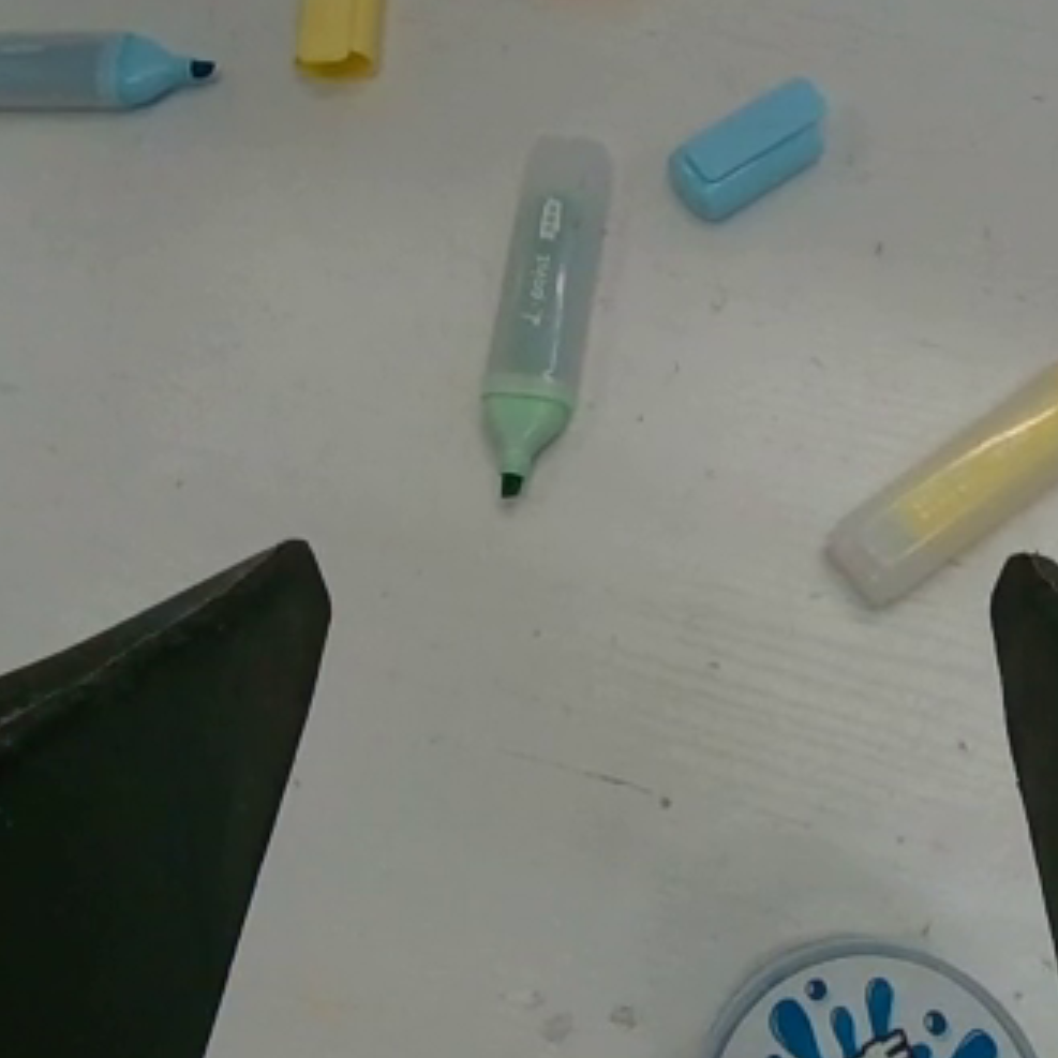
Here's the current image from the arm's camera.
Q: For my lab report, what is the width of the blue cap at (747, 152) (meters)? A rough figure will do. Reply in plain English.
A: The real-world width of the blue cap at (747, 152) is close to 0.02 m.
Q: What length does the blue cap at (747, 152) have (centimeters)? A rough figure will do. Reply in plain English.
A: The longest measurement of the blue cap at (747, 152) is around 5 cm.
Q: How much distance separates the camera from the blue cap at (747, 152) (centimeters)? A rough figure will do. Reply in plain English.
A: The estimated depth of the blue cap at (747, 152) from the camera is 34 cm.
